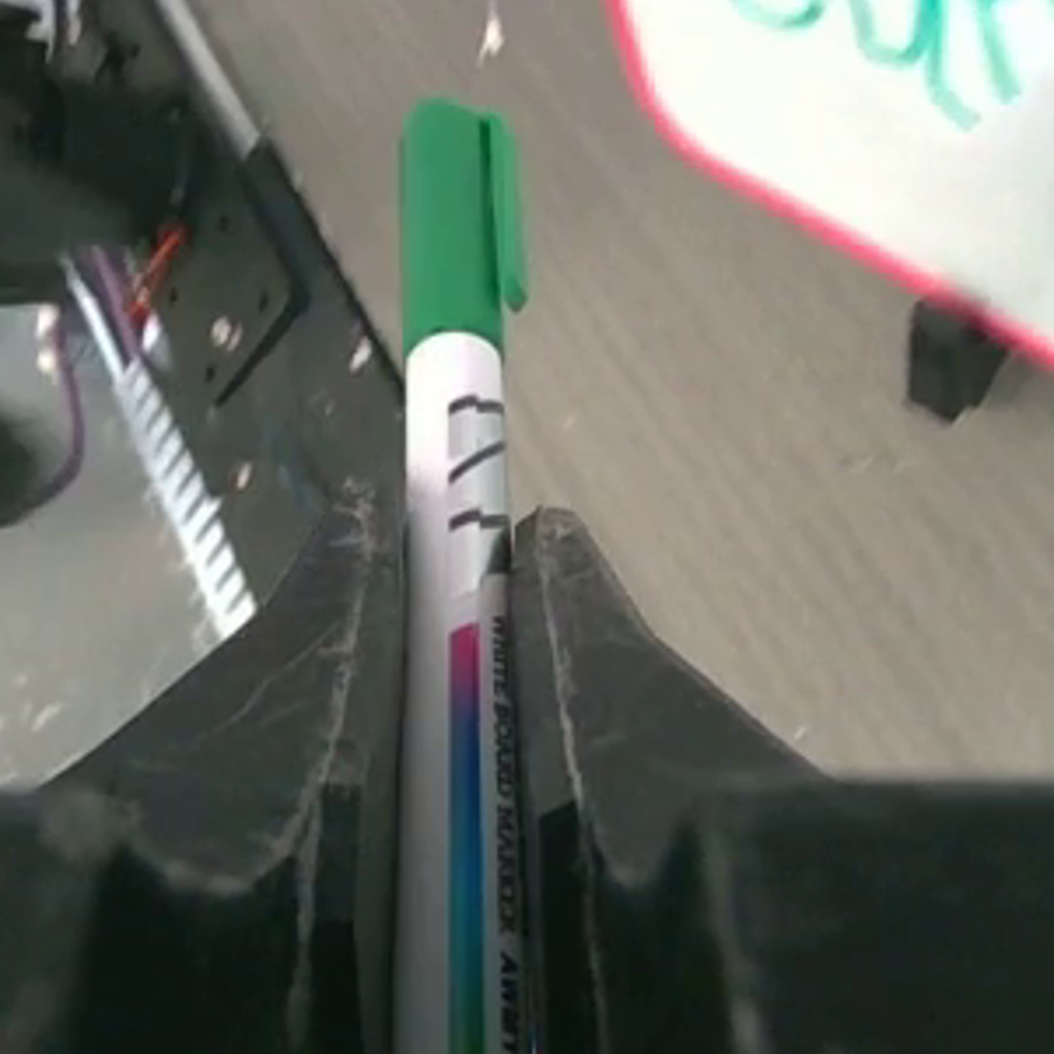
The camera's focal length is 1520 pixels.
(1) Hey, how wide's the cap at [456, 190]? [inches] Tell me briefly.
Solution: The width of the cap at [456, 190] is 0.5 inches.
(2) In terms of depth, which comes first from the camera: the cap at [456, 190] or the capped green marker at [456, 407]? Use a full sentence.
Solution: The nearer to the camera, of the cap at [456, 190] and the capped green marker at [456, 407], is the capped green marker.
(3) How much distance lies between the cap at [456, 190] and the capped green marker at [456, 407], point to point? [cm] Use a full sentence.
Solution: As the crow flies, the cap at [456, 190] to the capped green marker at [456, 407] is 3.3 centimeters.
